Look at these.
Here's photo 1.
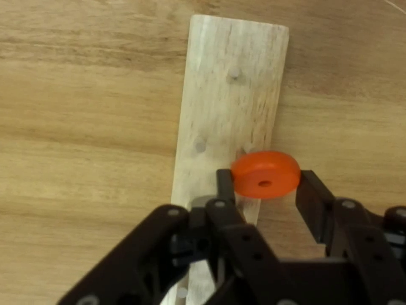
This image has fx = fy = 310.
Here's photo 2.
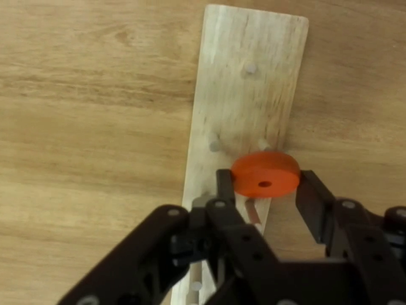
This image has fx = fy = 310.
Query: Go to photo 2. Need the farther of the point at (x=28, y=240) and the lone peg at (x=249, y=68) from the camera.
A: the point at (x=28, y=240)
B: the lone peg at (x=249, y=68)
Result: A
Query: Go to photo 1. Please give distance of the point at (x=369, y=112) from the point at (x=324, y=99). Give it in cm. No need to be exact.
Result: 3 cm
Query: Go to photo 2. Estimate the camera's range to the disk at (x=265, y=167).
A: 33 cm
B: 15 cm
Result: B
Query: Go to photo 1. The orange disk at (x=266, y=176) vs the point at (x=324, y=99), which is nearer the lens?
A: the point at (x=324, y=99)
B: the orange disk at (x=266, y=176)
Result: B
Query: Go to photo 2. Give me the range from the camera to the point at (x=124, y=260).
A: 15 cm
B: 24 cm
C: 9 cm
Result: C
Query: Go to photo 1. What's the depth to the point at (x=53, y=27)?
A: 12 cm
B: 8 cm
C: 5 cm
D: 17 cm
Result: D
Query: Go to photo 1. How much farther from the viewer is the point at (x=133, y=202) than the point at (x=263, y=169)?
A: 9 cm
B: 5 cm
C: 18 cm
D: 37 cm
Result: B
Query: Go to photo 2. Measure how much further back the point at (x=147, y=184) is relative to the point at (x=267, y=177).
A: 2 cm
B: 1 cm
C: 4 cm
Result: C
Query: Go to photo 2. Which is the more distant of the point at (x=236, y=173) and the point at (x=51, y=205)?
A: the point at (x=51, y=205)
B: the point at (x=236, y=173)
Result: A
